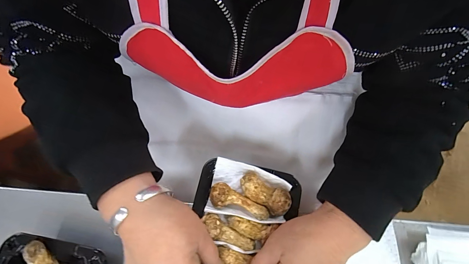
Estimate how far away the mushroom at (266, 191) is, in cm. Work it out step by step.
Edges: (240, 180), (290, 207)
Physical size: about 6.9 cm
Size in the image = sqrt((290 - 240)^2 + (207 - 180)^2) = 57 px
Focal length: about 240 px
Distance = focal length * physical size / size in the image = 240 * 6.9 / 57 = 29.1 cm
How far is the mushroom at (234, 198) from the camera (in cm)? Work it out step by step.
Edges: (209, 193), (268, 211)
Physical size: about 7.4 cm
Size in the image = sqrt((268 - 209)^2 + (211 - 193)^2) = 62 px
Distance = focal length * physical size / size in the image = 240 * 7.4 / 62 = 28.6 cm
